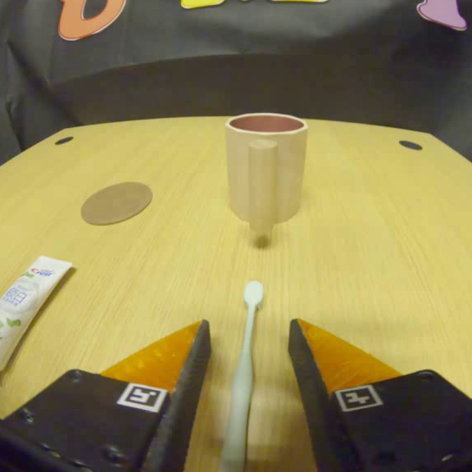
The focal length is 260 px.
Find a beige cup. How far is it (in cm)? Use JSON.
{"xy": [265, 169], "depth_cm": 18.4}
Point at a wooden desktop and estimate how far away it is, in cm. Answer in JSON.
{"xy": [423, 255], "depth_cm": 20.6}
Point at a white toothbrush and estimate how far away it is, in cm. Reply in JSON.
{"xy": [243, 386], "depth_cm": 11.3}
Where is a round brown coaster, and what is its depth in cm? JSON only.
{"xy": [117, 202], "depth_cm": 27.2}
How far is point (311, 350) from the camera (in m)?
0.105
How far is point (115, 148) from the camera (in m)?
0.431
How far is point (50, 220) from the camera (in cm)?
23.8
